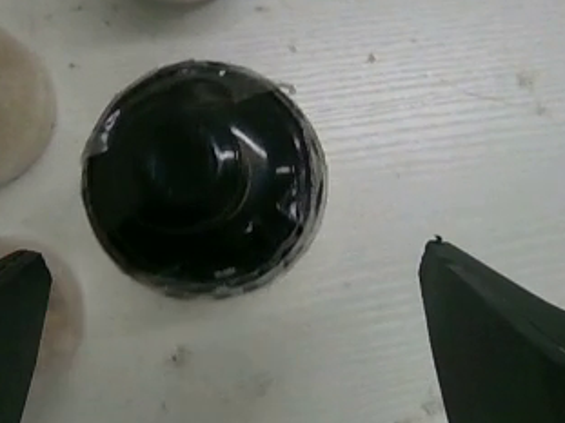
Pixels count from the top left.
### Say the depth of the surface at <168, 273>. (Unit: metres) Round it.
Estimated at 0.16 metres.

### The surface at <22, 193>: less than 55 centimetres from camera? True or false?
True

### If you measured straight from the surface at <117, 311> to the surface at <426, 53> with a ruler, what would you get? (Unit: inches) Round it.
Straight line: 6 inches.

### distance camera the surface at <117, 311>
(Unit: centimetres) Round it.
That's 27 centimetres.

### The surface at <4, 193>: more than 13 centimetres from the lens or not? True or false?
True

